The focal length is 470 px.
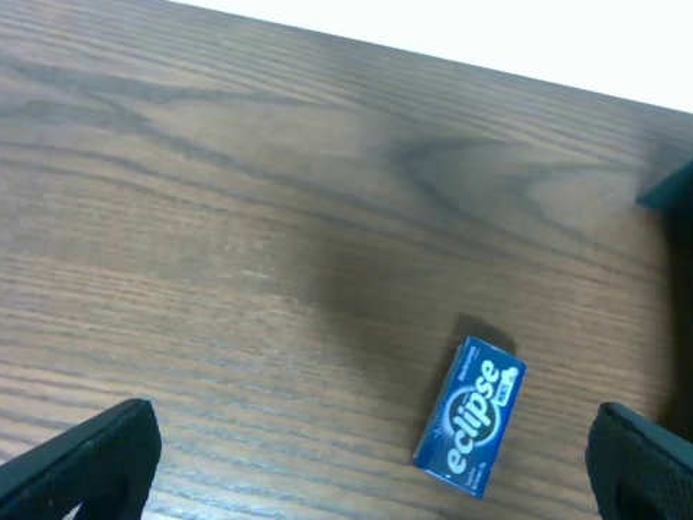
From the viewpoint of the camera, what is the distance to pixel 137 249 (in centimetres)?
29.1

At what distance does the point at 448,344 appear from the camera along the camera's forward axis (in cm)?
28.6

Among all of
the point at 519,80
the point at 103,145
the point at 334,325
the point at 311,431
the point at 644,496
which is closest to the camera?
the point at 644,496

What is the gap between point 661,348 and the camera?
295 mm

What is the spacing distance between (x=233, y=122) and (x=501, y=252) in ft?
0.67

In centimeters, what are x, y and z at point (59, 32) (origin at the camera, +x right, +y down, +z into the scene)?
(-20.3, -16.2, 34.1)

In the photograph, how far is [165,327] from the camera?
276 millimetres

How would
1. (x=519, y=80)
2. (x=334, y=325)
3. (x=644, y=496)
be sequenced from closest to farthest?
1. (x=644, y=496)
2. (x=334, y=325)
3. (x=519, y=80)

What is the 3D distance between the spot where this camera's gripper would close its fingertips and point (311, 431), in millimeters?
181

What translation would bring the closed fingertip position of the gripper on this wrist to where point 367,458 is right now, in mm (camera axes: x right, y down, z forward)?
(8, 77, 166)

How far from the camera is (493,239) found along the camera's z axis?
0.31m

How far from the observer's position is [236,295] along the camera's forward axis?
11.25 inches

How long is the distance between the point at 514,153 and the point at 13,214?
332mm

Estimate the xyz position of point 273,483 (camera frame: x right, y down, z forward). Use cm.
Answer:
(-3.9, 12.0, 25.3)

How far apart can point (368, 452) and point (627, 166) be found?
279mm

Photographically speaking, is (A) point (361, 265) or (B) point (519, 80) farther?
(B) point (519, 80)

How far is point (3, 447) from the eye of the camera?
250 mm

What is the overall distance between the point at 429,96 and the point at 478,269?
13.8cm

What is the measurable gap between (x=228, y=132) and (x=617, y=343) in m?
0.29

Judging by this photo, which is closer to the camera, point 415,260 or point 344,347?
point 344,347

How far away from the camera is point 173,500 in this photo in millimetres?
247

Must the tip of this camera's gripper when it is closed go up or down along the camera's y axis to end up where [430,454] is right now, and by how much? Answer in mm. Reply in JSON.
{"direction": "down", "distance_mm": 68}

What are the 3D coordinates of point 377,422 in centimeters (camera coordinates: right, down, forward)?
(1.8, 9.3, 26.7)

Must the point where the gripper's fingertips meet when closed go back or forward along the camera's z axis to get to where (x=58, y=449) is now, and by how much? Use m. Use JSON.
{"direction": "back", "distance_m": 0.023}

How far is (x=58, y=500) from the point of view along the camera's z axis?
70mm

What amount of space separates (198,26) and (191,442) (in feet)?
0.95

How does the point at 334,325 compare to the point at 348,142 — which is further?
the point at 348,142
